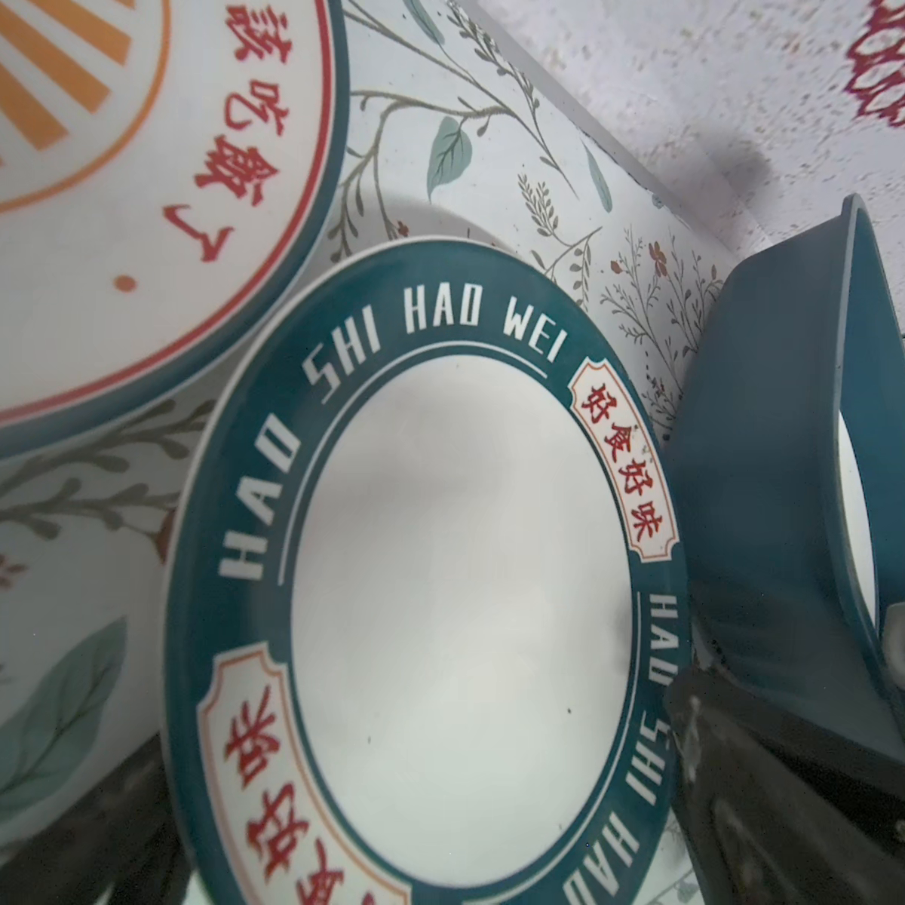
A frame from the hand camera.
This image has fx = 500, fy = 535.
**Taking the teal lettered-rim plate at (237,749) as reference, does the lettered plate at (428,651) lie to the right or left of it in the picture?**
right

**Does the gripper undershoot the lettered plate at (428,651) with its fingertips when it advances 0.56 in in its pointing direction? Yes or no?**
yes

